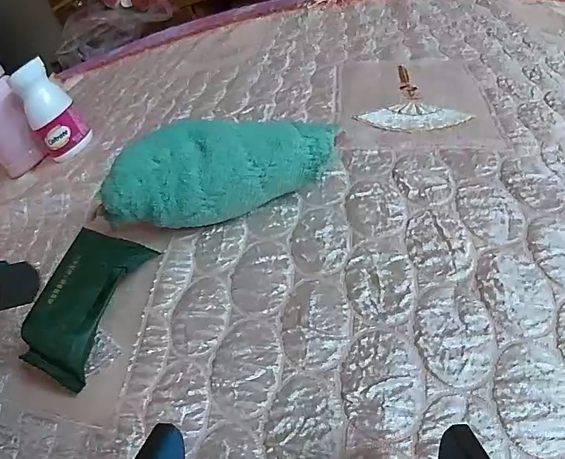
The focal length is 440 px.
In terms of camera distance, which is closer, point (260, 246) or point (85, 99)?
point (260, 246)

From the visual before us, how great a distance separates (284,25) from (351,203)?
1.180ft

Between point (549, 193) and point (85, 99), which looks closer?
point (549, 193)

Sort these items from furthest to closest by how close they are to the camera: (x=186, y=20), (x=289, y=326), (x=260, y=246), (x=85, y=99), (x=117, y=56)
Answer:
(x=186, y=20) → (x=117, y=56) → (x=85, y=99) → (x=260, y=246) → (x=289, y=326)

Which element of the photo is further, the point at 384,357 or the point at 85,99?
the point at 85,99

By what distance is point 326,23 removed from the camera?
17.93 inches

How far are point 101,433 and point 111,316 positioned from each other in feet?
0.217

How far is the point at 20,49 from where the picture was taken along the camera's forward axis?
6.180ft

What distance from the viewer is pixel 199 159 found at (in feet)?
0.708

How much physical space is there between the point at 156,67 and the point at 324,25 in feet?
0.710

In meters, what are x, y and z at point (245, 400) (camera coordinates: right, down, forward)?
(-0.015, 0.064, 0.157)

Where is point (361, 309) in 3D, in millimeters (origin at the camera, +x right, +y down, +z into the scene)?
(32, 31, 171)

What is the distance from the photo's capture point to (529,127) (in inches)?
9.03

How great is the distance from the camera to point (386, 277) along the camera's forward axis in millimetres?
179

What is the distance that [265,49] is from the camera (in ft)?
1.437

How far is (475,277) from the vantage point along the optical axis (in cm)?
16.6

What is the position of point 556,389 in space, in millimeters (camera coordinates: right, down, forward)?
(94, 51, 122)

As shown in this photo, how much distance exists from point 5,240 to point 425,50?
1.285 ft

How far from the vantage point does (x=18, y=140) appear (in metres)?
0.409

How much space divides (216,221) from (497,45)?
11.11 inches

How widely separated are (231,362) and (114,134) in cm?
30.7

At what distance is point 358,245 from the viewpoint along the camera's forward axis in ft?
0.649

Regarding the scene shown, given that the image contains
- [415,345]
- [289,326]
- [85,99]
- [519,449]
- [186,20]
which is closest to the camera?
[519,449]
